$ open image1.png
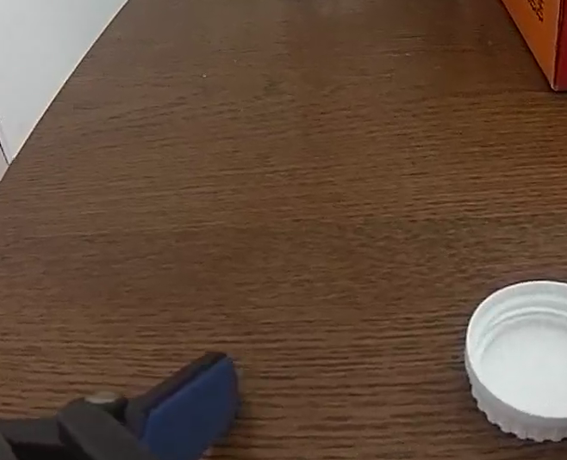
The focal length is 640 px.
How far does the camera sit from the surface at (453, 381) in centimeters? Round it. 16 cm
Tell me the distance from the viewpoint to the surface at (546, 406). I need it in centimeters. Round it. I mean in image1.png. 14 cm
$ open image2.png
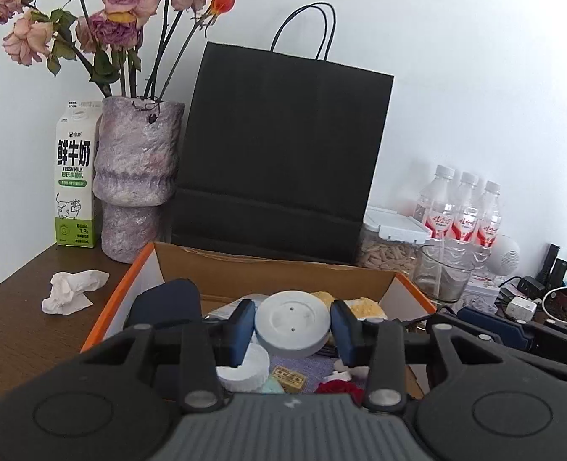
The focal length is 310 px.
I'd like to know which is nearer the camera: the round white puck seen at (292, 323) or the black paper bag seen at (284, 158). the round white puck
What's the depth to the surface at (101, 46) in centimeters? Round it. 32 cm
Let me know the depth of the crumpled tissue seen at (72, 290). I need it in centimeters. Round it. 31 cm
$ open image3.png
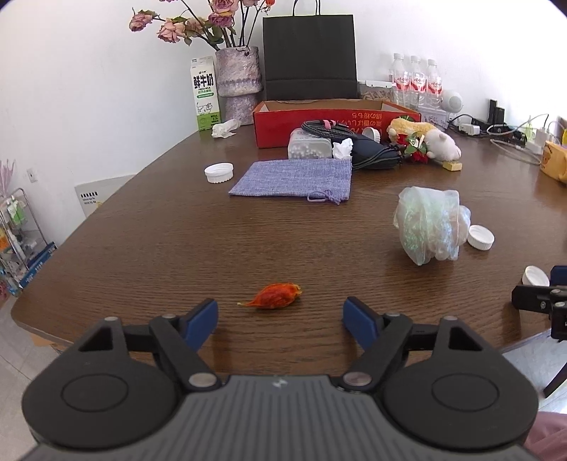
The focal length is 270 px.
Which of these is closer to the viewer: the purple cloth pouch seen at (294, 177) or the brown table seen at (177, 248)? the brown table
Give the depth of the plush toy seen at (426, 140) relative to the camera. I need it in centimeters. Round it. 38 cm
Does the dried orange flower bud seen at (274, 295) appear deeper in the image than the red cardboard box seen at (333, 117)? no
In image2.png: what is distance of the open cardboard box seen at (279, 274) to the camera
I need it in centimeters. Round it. 39 cm
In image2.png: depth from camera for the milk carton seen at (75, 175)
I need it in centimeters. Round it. 40 cm
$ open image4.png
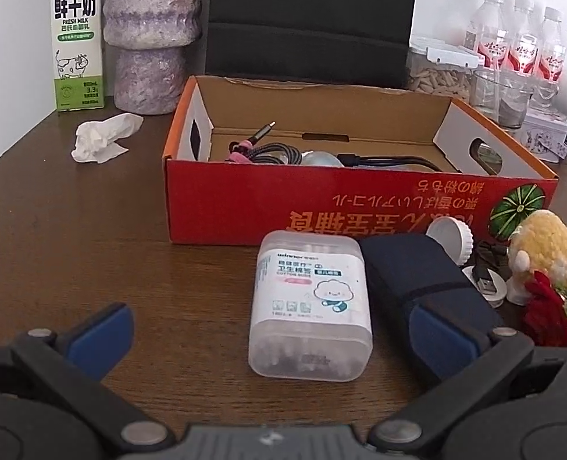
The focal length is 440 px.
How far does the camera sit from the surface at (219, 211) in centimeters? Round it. 31 cm
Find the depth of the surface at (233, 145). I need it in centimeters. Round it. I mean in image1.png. 25 cm
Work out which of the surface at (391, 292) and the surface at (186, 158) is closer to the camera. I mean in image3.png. the surface at (391, 292)
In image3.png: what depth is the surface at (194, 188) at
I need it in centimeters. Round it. 35 cm
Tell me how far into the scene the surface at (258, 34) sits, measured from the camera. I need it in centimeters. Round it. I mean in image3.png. 65 cm
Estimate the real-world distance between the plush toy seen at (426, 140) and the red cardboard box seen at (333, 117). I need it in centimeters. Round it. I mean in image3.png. 17 cm
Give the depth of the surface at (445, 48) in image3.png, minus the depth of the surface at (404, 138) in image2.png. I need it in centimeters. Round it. 9 cm
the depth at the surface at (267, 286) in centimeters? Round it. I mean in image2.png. 39 cm
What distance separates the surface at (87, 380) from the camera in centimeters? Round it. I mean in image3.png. 5 cm
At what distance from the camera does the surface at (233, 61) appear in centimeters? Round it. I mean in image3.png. 60 cm
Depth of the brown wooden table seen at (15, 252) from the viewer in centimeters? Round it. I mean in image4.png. 29 cm
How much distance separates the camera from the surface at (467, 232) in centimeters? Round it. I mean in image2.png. 50 cm
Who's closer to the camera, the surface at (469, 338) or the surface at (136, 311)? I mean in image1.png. the surface at (469, 338)
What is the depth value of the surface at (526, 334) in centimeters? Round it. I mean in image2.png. 14 cm
